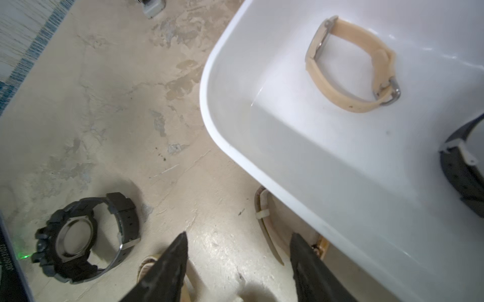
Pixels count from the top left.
With the gripper as reference, the black watch @ 66,241 sits to the left.
Along the camera's viewing axis, the black watch @ 66,241 is 16.9 centimetres out.
